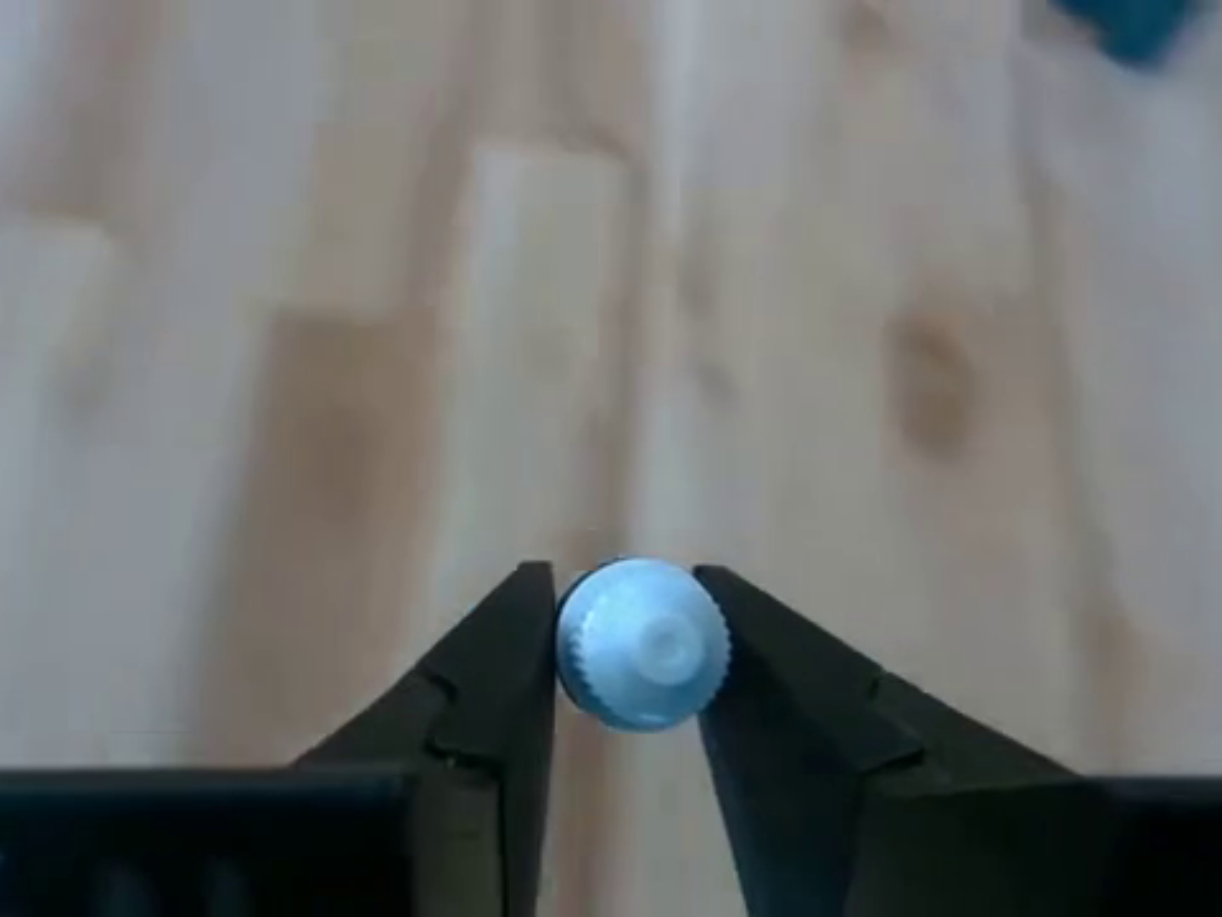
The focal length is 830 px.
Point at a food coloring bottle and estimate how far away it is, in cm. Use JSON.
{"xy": [640, 645], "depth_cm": 8.0}
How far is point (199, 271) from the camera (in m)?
0.194
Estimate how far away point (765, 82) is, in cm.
21.1
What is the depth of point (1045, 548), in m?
0.171
